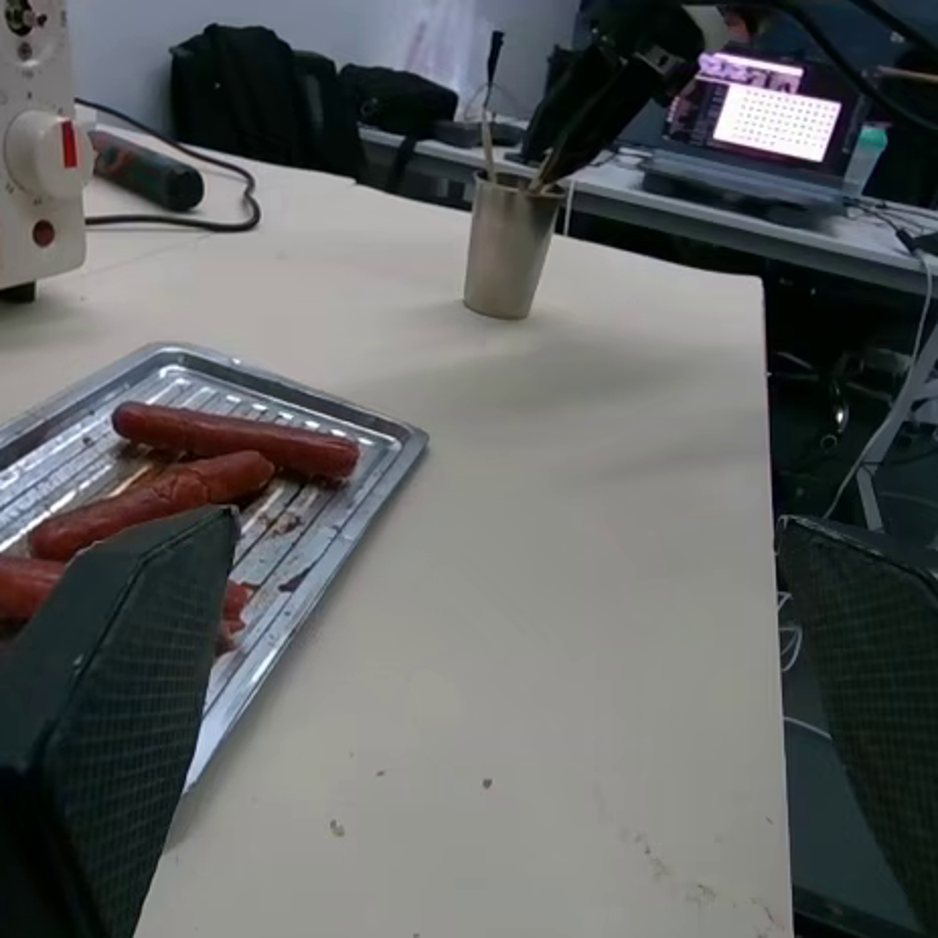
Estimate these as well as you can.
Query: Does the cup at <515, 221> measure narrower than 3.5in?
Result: Yes
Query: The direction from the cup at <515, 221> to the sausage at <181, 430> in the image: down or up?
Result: down
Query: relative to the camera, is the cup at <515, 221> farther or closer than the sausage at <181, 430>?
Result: farther
